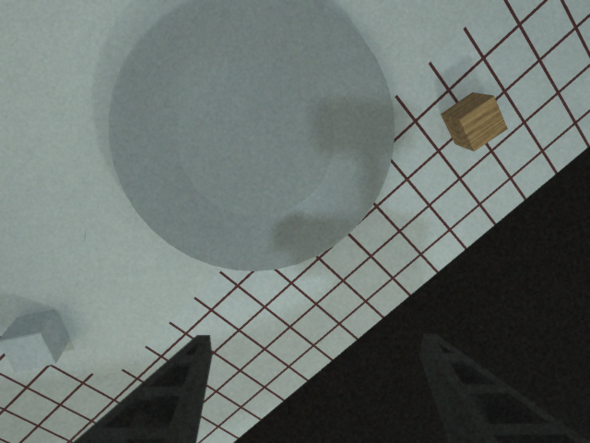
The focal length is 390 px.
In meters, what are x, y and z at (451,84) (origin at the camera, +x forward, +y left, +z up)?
(0.367, -0.145, 0.127)

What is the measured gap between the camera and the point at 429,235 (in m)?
0.43

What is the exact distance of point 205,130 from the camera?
34.5cm

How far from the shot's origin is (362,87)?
340 millimetres

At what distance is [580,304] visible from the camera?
57.9 centimetres

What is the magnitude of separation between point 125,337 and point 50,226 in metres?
0.14

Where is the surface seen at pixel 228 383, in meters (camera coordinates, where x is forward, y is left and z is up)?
(0.464, 0.079, -0.190)

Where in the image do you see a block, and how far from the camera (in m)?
[474, 121], 0.347 m

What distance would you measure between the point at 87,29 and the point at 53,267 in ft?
0.71

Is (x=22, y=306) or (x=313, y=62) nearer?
(x=313, y=62)

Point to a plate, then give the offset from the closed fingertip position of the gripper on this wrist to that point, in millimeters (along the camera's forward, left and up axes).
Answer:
(251, 130), offset (232, 45, 118)

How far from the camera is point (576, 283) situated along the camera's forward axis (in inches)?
23.73

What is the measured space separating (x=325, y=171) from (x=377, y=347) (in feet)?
1.79

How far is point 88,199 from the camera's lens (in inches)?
14.07

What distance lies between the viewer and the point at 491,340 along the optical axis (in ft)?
2.10

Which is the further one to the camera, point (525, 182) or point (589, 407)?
point (589, 407)

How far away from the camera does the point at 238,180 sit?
366 millimetres

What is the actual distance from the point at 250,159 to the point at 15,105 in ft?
0.64

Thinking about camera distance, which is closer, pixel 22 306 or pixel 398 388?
pixel 22 306
